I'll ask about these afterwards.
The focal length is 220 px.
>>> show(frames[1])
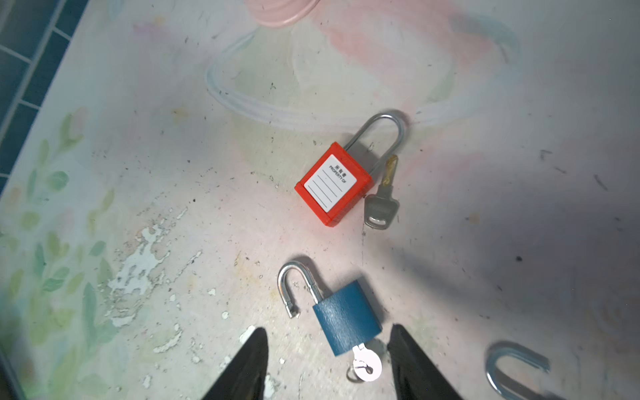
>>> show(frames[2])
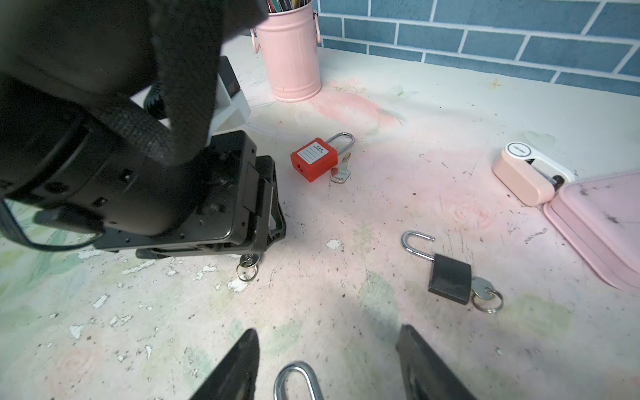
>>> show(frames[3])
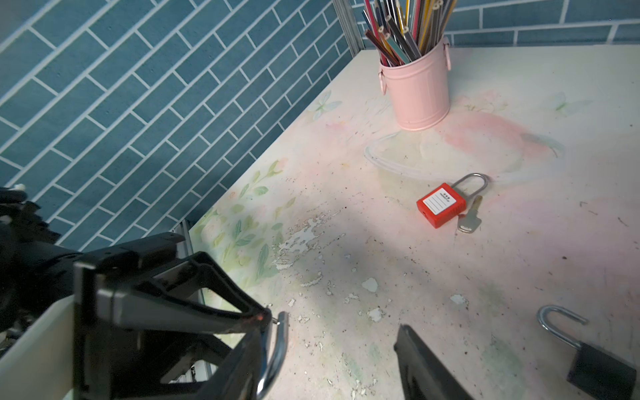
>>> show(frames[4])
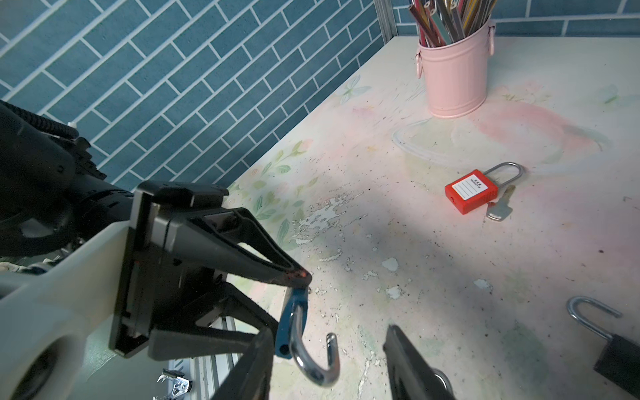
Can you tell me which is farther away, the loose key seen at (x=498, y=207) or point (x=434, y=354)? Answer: The loose key seen at (x=498, y=207) is deeper.
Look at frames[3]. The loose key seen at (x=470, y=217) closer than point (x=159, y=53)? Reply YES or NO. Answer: YES
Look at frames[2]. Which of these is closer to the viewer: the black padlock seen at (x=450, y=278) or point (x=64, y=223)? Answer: Going with point (x=64, y=223).
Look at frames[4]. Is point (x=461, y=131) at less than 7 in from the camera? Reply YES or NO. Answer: NO
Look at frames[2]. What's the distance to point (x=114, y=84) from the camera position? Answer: Estimated at 2.5 in.
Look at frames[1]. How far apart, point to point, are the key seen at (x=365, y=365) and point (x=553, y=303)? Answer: roughly 4.7 in
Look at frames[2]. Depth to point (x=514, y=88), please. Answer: Maybe 13.9 in.
